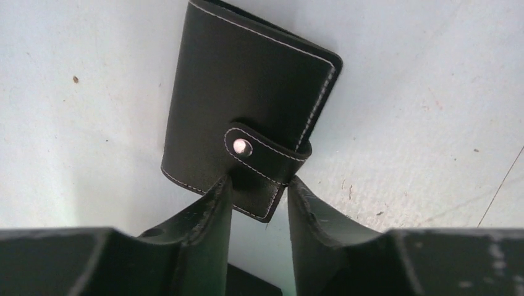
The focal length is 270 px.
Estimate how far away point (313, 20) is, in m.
0.12
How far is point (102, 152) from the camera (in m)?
0.19
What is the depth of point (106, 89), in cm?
16.6
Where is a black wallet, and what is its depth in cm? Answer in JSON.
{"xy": [255, 78], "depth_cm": 11.4}
